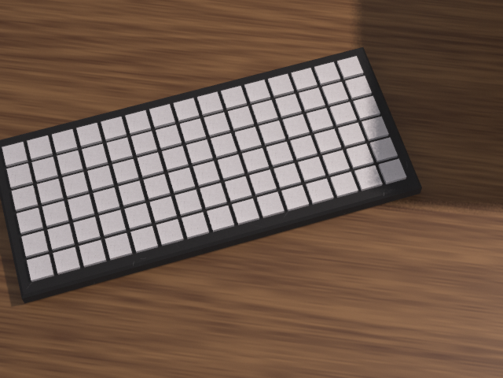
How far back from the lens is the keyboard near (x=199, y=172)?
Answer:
0.742 metres
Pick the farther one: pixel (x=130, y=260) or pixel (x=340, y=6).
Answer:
Pixel (x=340, y=6)
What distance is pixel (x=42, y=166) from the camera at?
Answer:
0.743 metres
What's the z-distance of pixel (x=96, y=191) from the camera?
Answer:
0.738 metres
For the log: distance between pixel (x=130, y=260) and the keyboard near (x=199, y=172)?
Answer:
0.083 metres
